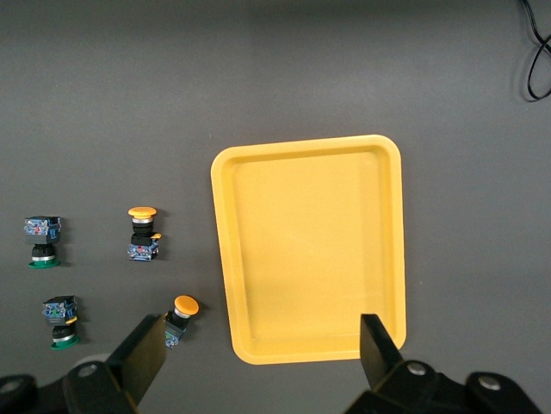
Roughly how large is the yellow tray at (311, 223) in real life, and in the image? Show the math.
Physical span ≈ 33.2 cm
Edges: (303, 140), (321, 359)
Apparent span = √((321 - 303)² + (359 - 140)²) = 220 px
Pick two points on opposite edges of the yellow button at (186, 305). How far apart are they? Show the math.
Physical span ≈ 3.7 cm
Edges: (175, 301), (198, 309)
Apparent span = √((198 - 175)² + (309 - 301)²) = 24 px
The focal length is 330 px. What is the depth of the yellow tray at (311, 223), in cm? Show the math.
Depth = focal length × physical span / apparent span = 330 × 33.2 / 220 = 49.8 cm
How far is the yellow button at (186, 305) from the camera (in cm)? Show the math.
Depth = focal length × physical span / apparent span = 330 × 3.7 / 24 = 50.9 cm
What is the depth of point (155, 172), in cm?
50.4
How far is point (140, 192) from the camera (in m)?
0.51
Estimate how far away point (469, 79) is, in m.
0.46
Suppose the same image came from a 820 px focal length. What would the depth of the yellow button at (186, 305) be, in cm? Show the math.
Depth = focal length × physical span / apparent span = 820 × 3.7 / 24 = 126.4 cm
